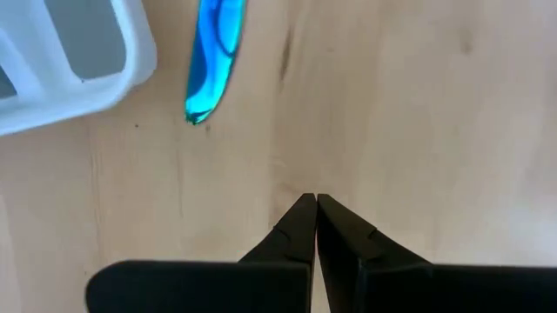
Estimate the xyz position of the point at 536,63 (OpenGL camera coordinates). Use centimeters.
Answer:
(13.3, 5.1, -14.5)

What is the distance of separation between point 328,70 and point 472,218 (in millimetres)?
125

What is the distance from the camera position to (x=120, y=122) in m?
0.143

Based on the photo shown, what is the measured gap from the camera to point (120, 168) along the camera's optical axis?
149 millimetres

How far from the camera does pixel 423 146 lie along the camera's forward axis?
6.12 inches

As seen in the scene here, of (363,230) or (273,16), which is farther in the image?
(273,16)

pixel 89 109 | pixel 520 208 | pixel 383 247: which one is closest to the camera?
pixel 383 247

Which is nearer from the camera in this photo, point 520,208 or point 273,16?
point 273,16

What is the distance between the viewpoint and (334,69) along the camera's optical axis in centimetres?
14.3

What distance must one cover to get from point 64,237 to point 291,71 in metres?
0.157

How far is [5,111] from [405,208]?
0.667 ft

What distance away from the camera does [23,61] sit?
11.7 cm

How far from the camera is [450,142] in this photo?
0.155 m

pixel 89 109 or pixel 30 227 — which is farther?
pixel 30 227

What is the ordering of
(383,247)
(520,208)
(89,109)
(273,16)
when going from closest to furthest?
(383,247) < (89,109) < (273,16) < (520,208)

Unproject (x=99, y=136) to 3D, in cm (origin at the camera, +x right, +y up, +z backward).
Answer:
(-9.4, 1.2, -14.4)

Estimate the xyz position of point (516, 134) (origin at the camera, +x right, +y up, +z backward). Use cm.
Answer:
(13.1, 1.4, -15.5)

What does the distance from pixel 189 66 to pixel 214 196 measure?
69 mm

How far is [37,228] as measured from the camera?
15.6cm

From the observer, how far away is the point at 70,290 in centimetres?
16.7

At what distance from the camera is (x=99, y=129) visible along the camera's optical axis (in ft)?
0.470

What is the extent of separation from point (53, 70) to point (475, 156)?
22.1 centimetres
